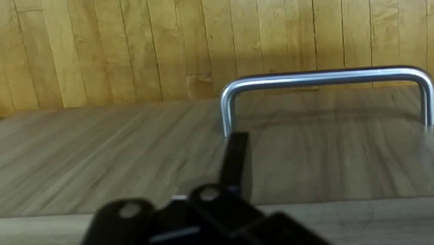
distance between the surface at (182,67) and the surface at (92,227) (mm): 851
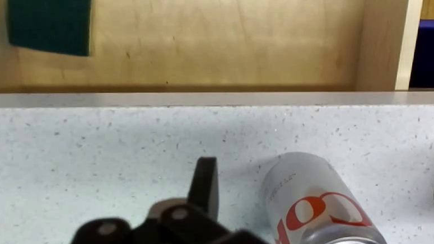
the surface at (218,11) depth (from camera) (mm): 411
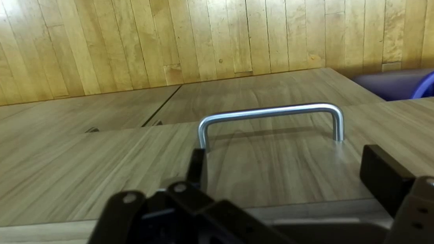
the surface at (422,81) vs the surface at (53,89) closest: surface at (422,81)
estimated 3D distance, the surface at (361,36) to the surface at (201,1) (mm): 476
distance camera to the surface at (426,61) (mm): 836
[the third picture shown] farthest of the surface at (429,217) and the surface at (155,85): surface at (155,85)
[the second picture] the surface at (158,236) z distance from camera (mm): 115
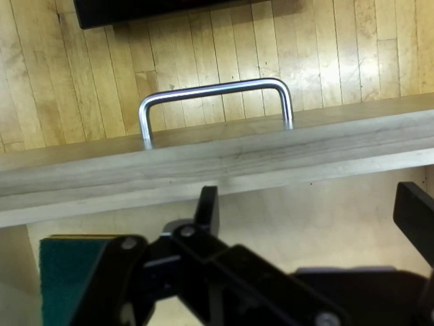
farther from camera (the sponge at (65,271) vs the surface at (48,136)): surface at (48,136)
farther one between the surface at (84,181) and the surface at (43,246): surface at (43,246)
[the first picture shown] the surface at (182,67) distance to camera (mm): 949
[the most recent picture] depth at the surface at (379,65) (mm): 896
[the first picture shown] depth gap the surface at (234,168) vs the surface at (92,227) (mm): 23
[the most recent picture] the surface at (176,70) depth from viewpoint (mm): 910
